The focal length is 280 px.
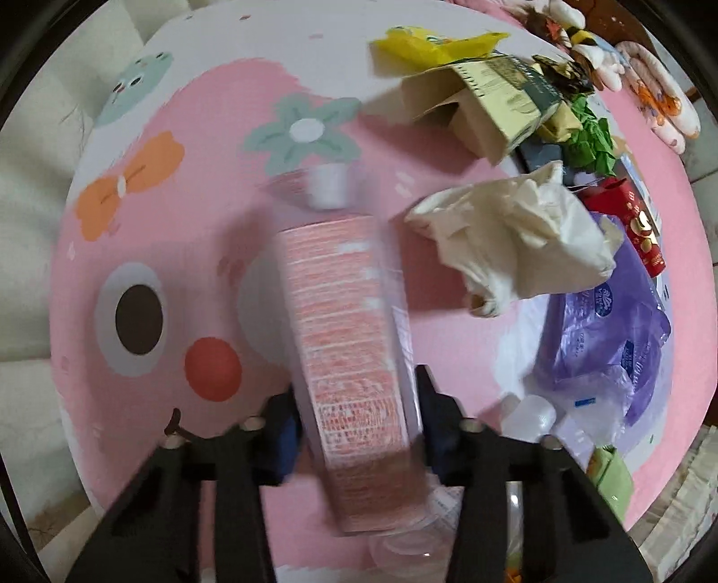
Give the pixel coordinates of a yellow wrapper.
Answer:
[430,43]

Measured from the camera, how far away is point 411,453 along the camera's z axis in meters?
0.08

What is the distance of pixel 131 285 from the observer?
109 millimetres

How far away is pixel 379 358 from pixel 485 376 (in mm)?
70

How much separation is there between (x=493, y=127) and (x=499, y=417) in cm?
14.1

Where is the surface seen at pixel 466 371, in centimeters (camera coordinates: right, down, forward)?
(5.1, 3.2, 11.9)

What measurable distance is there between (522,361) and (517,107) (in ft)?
0.40

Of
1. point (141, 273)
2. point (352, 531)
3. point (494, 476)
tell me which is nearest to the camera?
point (494, 476)

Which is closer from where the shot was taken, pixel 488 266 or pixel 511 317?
pixel 488 266

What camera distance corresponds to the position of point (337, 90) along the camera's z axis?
132 millimetres

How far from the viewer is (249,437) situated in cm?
7.1

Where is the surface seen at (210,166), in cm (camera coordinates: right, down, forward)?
(-7.9, -7.3, 12.0)

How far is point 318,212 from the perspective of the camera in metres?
0.09

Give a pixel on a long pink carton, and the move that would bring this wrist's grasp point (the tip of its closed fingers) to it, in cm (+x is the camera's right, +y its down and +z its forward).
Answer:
(348, 340), offset (-0.3, -2.4, -4.9)

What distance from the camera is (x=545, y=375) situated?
0.12 metres

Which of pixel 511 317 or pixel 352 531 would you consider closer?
pixel 352 531

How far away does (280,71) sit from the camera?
13.1 centimetres

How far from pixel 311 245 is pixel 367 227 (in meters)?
0.02

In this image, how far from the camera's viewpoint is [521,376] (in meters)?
0.12
